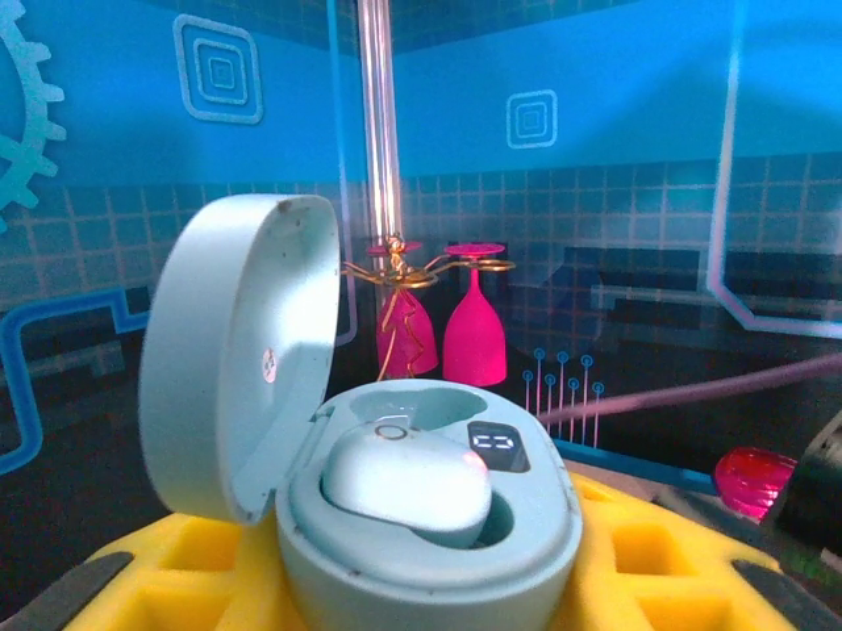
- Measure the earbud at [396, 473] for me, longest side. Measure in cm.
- I'd put the earbud at [396, 473] at 2.0 centimetres.
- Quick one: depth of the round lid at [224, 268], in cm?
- Estimated at 5.1 centimetres.
